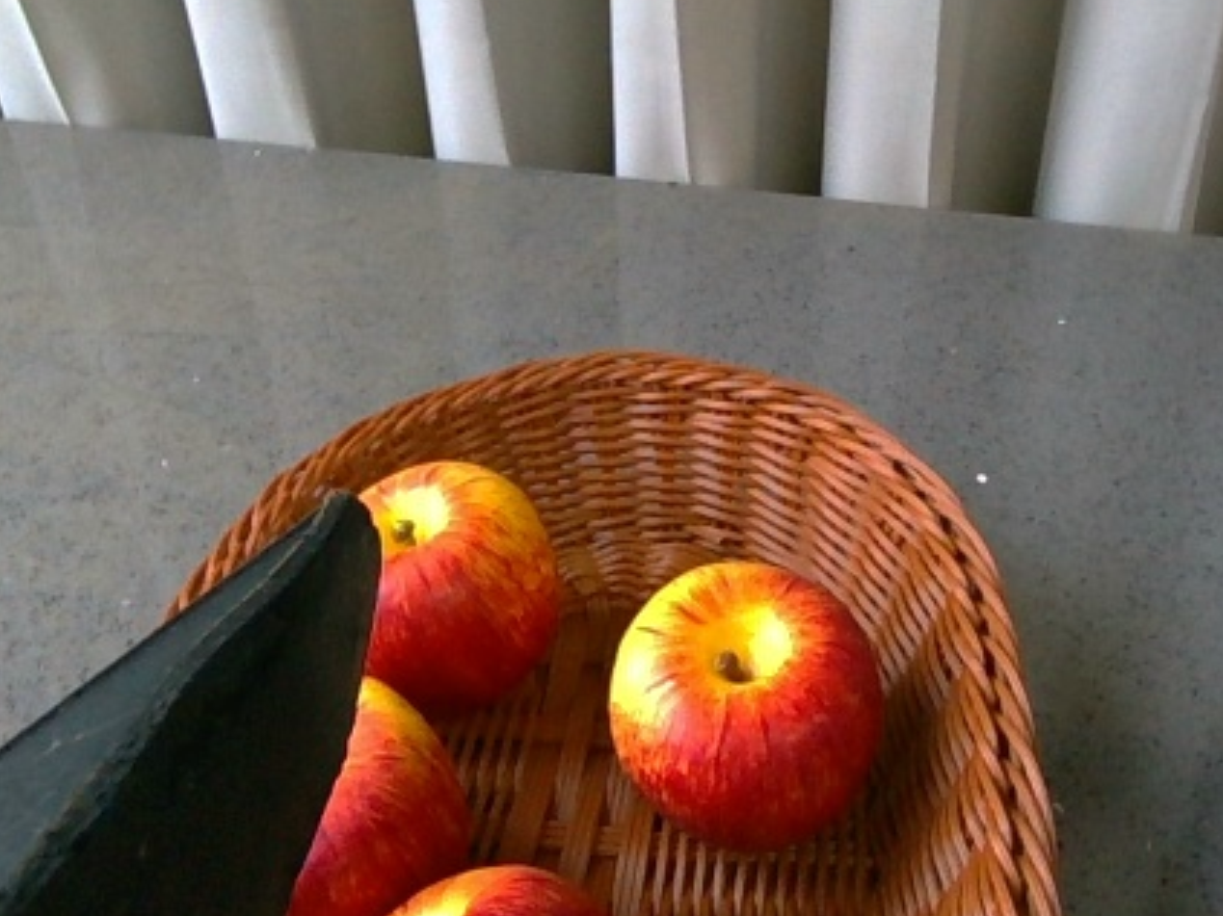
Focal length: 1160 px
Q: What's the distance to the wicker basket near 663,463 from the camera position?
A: 42 centimetres
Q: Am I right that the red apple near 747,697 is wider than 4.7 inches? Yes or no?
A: no
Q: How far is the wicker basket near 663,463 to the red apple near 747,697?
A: 14 centimetres
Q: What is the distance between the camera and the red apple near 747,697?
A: 28 centimetres
